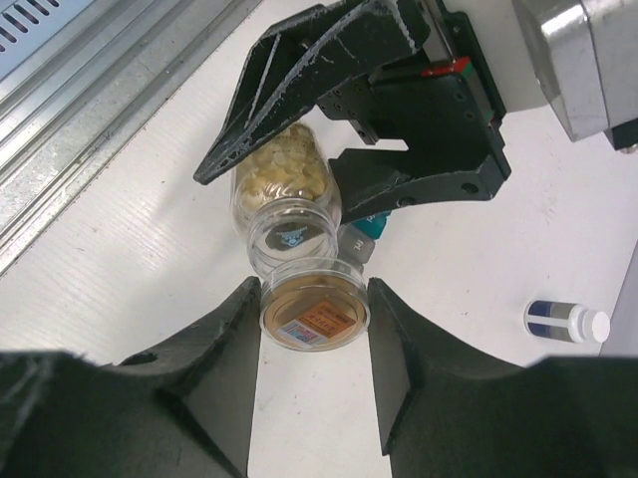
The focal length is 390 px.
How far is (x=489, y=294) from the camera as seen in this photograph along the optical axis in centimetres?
50.6

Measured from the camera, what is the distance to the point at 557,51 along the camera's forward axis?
3.77 inches

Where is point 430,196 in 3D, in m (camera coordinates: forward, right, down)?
(0.187, 0.053, -0.022)

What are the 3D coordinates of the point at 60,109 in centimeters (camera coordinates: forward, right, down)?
(30.3, -20.6, -10.5)

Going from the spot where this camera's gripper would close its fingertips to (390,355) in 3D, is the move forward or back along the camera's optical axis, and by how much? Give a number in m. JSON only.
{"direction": "back", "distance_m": 0.045}

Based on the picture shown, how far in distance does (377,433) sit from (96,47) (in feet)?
1.495

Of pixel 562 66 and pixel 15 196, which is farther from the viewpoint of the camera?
pixel 15 196

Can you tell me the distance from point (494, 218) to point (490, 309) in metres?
0.120

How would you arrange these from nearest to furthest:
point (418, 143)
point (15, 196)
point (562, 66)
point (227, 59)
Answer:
point (562, 66) → point (418, 143) → point (15, 196) → point (227, 59)

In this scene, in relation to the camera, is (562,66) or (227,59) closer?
(562,66)

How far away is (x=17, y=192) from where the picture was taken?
11.37 inches

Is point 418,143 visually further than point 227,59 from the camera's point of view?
No

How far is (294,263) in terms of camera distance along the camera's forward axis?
13.6 cm

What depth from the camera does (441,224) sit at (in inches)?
18.60

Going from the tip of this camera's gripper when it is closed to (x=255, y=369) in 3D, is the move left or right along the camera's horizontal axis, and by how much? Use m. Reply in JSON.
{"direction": "left", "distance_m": 0.020}

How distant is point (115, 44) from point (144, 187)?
0.123m

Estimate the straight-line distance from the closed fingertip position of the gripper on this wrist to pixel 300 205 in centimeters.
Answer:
3.2

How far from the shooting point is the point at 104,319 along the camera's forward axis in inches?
12.13

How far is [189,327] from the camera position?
0.316ft

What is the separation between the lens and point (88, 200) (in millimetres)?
307

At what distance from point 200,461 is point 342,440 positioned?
366 millimetres

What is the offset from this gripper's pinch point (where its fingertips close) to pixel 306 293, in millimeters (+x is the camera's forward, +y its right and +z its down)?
(-21, -3, -1)

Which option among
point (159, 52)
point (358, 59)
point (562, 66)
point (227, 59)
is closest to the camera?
point (562, 66)

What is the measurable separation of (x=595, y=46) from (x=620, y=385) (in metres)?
0.096

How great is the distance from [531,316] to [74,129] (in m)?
0.565

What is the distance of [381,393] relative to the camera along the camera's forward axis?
12.1cm

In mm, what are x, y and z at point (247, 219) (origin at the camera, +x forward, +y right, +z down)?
(159, -30, -9)
